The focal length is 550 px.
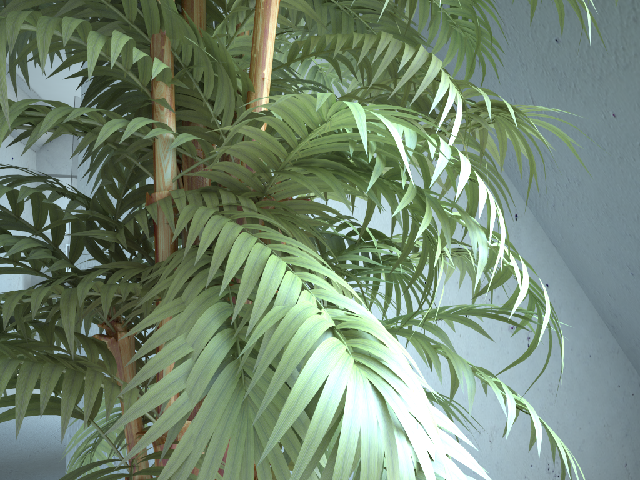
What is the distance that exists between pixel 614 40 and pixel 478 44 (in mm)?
636

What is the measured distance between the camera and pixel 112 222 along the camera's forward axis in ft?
1.93

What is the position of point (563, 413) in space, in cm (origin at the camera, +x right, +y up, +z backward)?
(82, -58, -187)

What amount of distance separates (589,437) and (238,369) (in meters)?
1.89

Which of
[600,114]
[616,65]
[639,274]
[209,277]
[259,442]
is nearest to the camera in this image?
[259,442]

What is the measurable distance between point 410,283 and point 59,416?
53.5 inches

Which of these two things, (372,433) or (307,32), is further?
(307,32)

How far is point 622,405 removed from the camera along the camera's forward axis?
6.28 ft

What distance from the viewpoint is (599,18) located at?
1.19 meters

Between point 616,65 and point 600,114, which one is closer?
point 616,65

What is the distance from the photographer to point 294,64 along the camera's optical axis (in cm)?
100

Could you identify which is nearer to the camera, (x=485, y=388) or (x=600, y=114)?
(x=485, y=388)

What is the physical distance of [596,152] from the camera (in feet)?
4.75

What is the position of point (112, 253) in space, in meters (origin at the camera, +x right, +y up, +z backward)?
(-0.23, -0.01, -0.60)

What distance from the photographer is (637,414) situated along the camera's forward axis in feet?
6.31

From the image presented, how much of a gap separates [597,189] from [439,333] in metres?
1.17

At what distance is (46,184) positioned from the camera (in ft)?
2.24

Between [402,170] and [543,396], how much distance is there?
1.64m

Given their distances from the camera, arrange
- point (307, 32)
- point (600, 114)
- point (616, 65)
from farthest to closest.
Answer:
point (600, 114) > point (616, 65) > point (307, 32)

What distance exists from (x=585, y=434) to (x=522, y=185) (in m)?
0.87

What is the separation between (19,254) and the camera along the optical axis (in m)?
0.57

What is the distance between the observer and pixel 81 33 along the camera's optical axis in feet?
1.65

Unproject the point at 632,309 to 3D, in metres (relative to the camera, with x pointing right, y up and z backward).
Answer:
(0.98, -0.22, -1.73)
